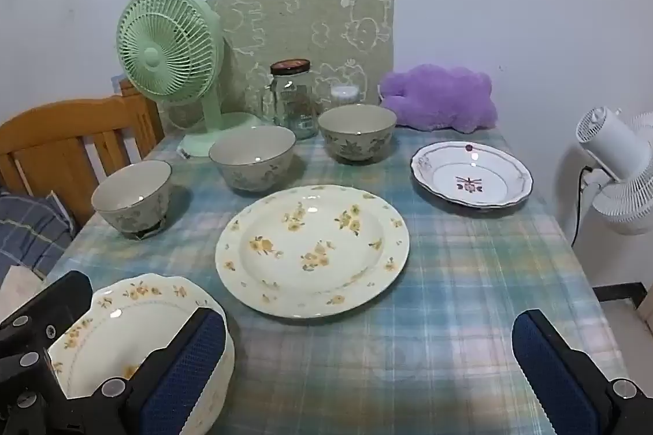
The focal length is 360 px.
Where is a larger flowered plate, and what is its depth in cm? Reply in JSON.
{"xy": [307, 252], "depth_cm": 39.3}
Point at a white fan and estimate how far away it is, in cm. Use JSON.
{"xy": [645, 177], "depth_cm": 54.6}
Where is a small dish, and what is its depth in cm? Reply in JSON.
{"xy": [481, 177], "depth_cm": 51.7}
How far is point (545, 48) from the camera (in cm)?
63.7
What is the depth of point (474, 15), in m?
0.610
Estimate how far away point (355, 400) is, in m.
0.259
